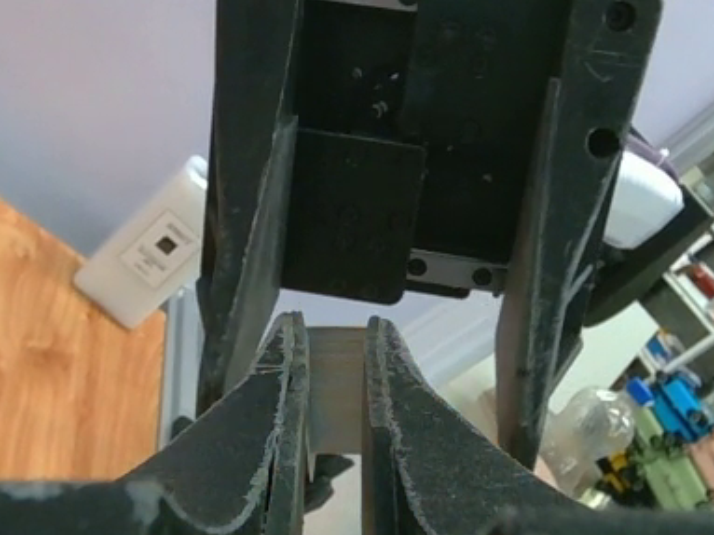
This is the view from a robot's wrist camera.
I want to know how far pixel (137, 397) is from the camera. 70.7cm.
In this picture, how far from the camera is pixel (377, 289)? 23.8cm.
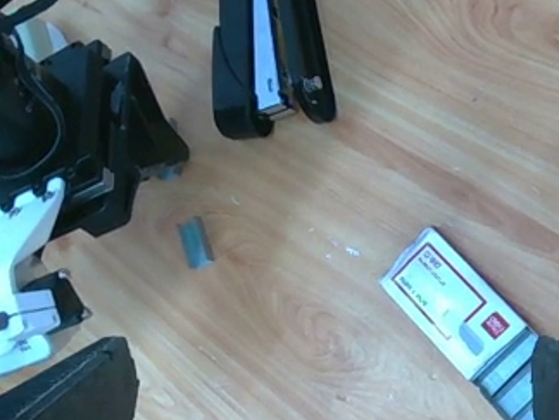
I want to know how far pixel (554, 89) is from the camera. 36.1cm.
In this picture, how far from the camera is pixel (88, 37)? 50.6cm.
